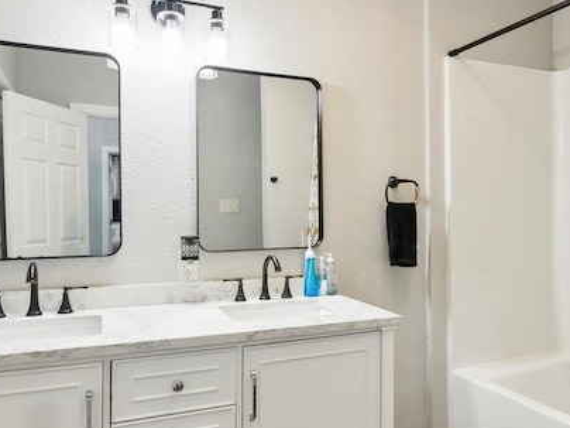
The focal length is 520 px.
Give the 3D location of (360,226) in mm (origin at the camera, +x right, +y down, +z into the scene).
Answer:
(371, 62, 2491)

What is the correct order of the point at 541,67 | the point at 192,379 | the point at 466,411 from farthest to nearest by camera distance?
the point at 541,67 > the point at 466,411 > the point at 192,379

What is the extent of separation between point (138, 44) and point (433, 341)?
76.8 inches

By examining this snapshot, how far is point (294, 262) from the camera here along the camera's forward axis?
2.38 m

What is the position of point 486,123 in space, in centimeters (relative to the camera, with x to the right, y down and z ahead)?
(108, -48, 271)

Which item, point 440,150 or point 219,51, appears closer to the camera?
point 219,51

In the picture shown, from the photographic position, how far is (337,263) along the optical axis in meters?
2.45

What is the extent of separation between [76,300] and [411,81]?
185 cm

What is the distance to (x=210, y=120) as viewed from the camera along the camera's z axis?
88.5 inches

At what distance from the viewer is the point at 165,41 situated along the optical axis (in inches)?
84.0

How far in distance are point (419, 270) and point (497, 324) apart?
560 mm

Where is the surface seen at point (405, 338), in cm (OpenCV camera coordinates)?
(62, 63, 257)

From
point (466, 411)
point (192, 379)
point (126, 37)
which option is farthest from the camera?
point (466, 411)

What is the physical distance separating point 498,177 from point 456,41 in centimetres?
76

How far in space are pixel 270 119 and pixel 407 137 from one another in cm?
73

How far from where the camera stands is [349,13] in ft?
8.21

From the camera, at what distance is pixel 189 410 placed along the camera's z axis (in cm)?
163

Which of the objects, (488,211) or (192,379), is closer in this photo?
(192,379)

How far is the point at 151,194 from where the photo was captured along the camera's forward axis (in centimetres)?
216

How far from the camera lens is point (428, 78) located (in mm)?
2626

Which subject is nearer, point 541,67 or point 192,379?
point 192,379

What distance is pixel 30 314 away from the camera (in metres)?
1.92

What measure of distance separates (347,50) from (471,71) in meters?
0.71
